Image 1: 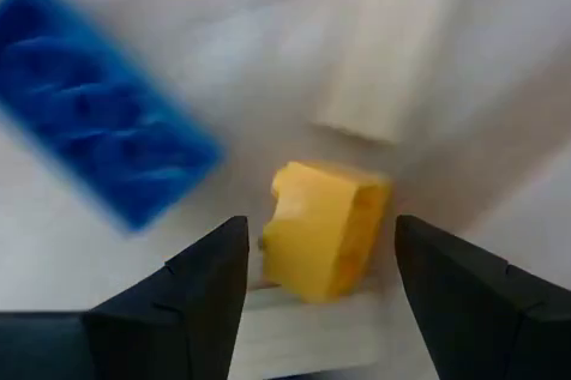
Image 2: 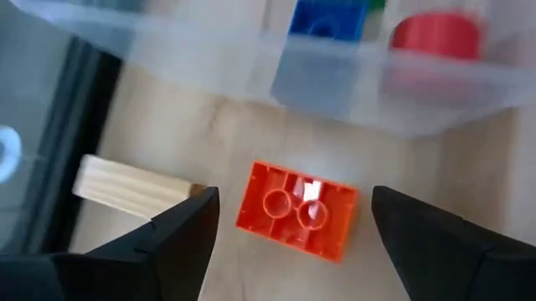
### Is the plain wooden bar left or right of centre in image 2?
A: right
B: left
B

